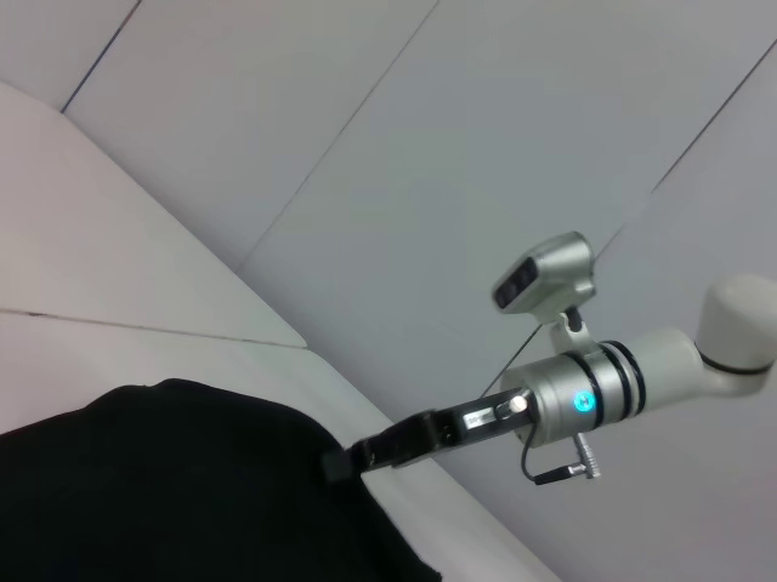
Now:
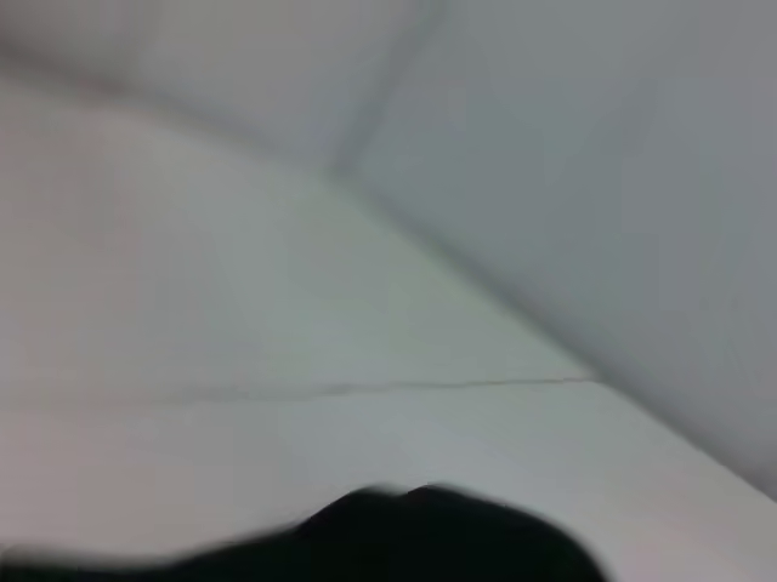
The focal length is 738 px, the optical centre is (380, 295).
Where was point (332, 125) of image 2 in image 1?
[92, 48]
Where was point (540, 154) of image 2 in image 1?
[302, 129]
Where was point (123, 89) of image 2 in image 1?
out of view
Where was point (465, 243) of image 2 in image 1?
[216, 200]
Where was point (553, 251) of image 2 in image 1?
[298, 224]
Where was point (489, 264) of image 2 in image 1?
[236, 226]
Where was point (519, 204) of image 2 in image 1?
[274, 172]
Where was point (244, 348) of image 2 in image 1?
out of view
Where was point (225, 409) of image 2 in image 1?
out of view
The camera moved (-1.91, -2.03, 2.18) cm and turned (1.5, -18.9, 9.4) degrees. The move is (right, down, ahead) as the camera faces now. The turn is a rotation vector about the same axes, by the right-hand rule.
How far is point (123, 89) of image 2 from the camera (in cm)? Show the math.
Same point in image 1: out of view, so can't triangulate
Depth by eye ≈ 96.3 cm
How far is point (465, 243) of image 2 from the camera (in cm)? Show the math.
Same point in image 1: (216, 200)
Lens distortion: small
Without the rotation = (216, 200) rotated by (-1.5, 18.9, -9.4) degrees = (450, 229)
Disparity in x = 450 - 465 = -15 px
Pixels from centre = 450 - 380 = 70 px
Depth = (focal length * move right - pixels from centre * move ahead) / disparity = (738 * (-1.91) - 70 * 2.18) / (-15) = (-1409.58 - 152.6) / (-15) = -1562.18 / (-15) = 104.1 cm
